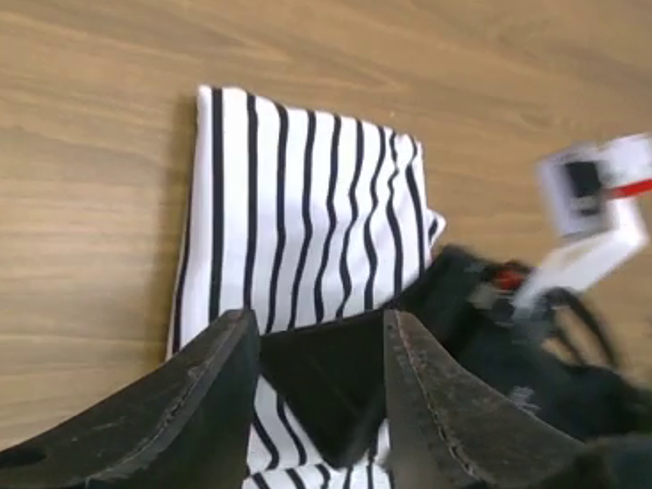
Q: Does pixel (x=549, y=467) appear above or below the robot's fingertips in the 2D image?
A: In the 2D image, pixel (x=549, y=467) is below the robot's fingertips.
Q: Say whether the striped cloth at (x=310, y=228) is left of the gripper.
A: yes
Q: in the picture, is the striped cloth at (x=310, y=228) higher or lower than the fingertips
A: In the picture, the striped cloth at (x=310, y=228) appears higher than the fingertips.
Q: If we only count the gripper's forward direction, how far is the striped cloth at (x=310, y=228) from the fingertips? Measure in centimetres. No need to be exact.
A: About 18 centimetres, forward only.
